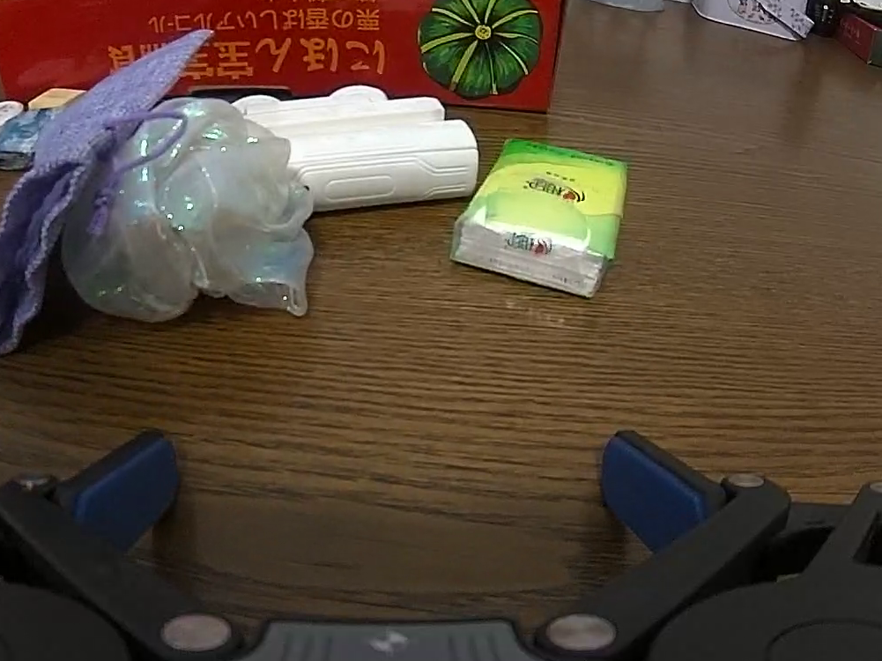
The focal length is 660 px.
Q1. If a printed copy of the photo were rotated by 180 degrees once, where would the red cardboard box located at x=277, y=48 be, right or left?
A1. right

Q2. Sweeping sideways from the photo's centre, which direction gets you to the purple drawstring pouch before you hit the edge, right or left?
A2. left

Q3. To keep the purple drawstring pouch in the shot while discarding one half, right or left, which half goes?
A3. right

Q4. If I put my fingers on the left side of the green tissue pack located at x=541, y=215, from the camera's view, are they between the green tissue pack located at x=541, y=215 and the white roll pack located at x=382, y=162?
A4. yes

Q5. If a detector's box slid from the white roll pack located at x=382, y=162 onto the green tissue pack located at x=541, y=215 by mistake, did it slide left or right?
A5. right

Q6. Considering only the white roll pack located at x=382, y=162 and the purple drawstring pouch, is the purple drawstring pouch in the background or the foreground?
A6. the foreground

